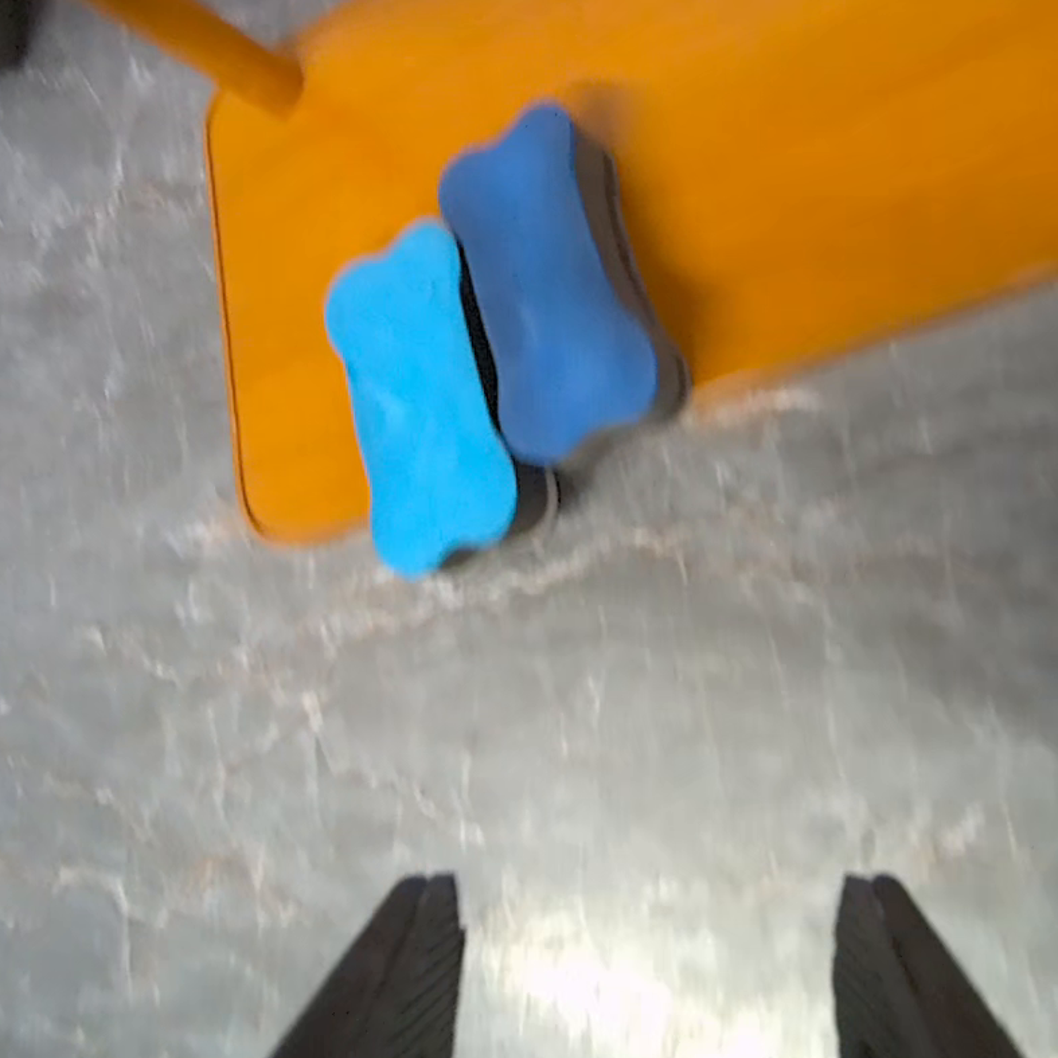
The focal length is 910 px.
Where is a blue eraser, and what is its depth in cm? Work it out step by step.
Location: (590, 367)
Opposite edges: (500, 139), (605, 435)
Apparent size = sqrt((605 - 500)**2 + (435 - 139)**2) = 314 px
Physical size ~ 6.7 cm
Depth = focal length * physical size / apparent size = 910 * 6.7 / 314 = 19.4 cm
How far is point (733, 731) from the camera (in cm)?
19.0
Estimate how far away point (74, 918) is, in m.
0.255
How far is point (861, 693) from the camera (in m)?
0.181
